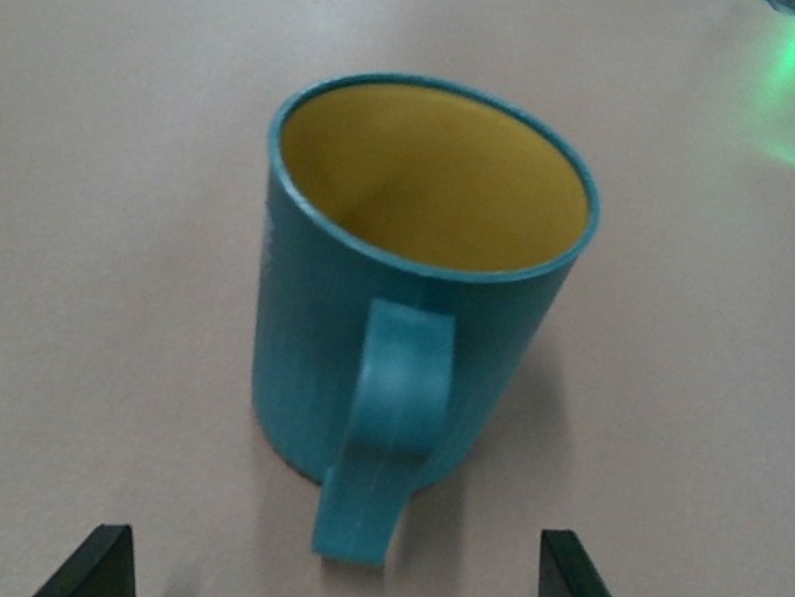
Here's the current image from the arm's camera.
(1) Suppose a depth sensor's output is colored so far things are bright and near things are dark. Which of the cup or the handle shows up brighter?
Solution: The cup
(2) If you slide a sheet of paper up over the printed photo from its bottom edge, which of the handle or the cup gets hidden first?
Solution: The handle
